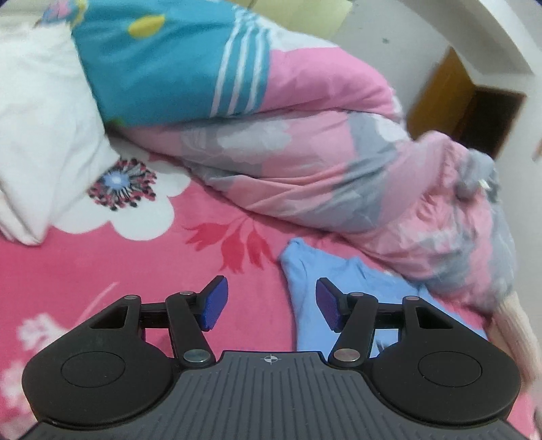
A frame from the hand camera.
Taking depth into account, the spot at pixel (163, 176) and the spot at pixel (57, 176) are 19.6 cm apart.
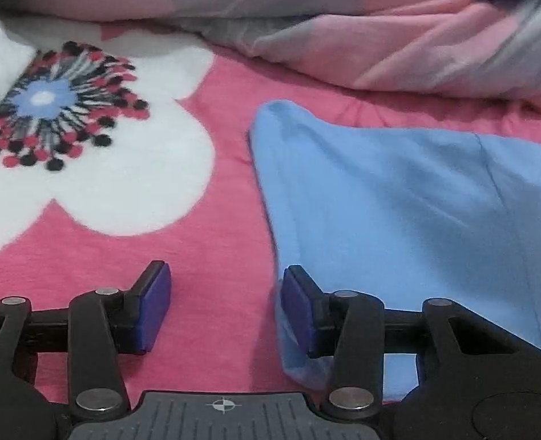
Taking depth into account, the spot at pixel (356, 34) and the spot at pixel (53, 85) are 21.5 cm apart.
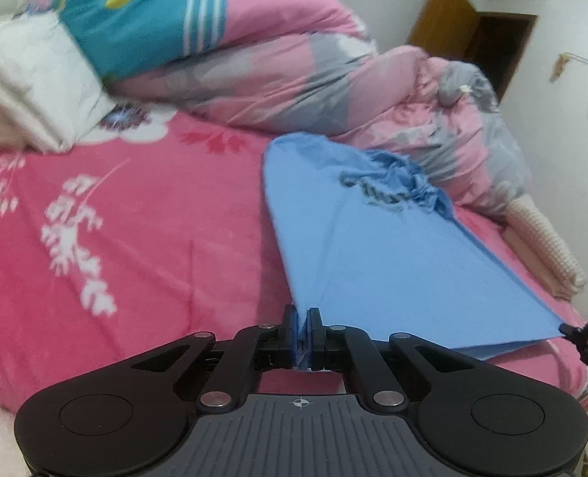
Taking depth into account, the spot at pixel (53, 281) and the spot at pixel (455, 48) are 283.5 cm apart.
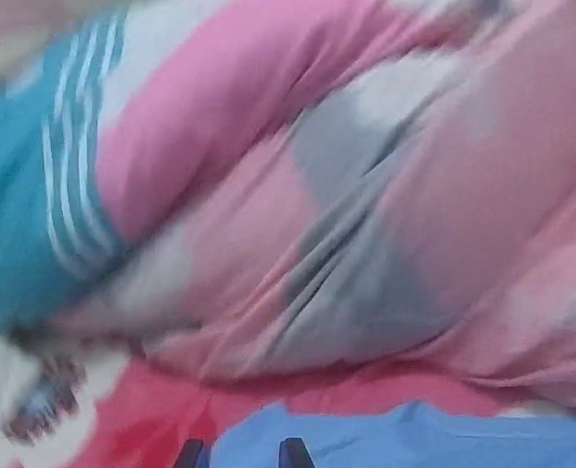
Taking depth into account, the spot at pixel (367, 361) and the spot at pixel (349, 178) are 17.4 cm apart.
